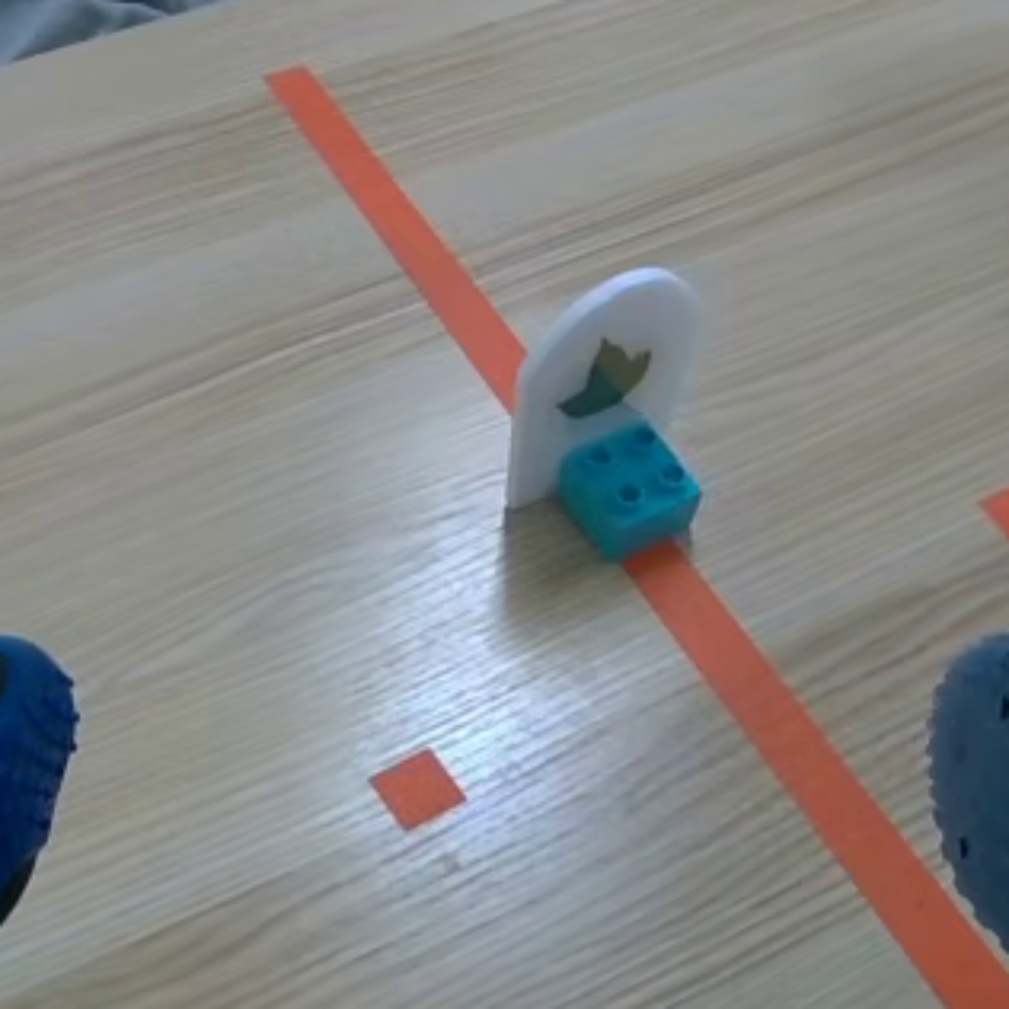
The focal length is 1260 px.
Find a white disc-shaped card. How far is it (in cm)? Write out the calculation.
Position in the image: (617, 359)
Edges: (512, 424), (697, 323)
Size in the image = √((697 − 512)² + (424 − 323)²) = 211 px
Physical size ≈ 6.3 cm
Distance = focal length × physical size / size in the image = 1260 × 6.3 / 211 = 37.6 cm
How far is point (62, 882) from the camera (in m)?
0.339
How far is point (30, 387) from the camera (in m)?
0.438
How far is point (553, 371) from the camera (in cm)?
34.9
